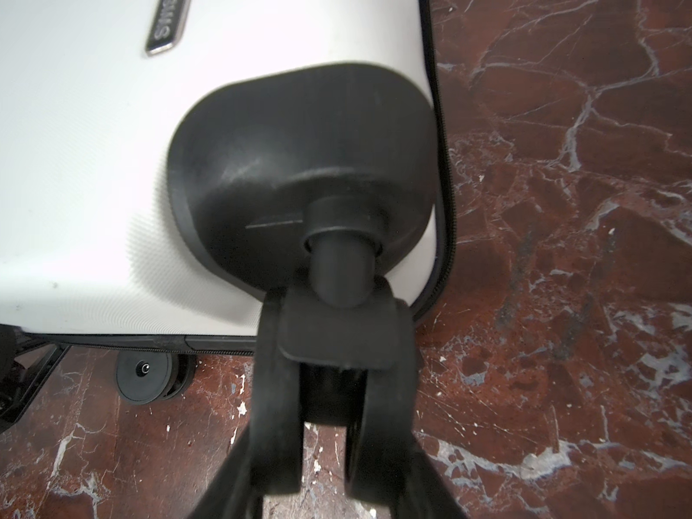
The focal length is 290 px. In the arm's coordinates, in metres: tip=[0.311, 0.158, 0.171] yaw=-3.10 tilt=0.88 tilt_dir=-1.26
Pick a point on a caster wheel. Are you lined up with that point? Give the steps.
Caster wheel: pixel (155, 375)
Going straight down, the gripper lands at: (318, 429)
Gap right in the image ≈ -0.194 m
Gap up in the image ≈ 0.021 m
Image right, in the arm's axes = (cos(yaw), sin(yaw)) = (cos(-3.10), sin(-3.10)) = (-0.999, -0.042)
Image up, in the arm's axes = (-sin(yaw), cos(yaw)) = (0.042, -0.999)
Move = gap right · image right + gap up · image up = -0.194 · (-0.999, -0.042) + 0.021 · (0.042, -0.999) = (0.195, -0.013) m
Goal = tip + move = (0.311, 0.158) + (0.195, -0.013) = (0.506, 0.145) m
Distance to move = √(0.195² + (-0.013)²) = 0.195 m
Lined up (within 0.02 m)? 0.195 ≥ 0.02, so no
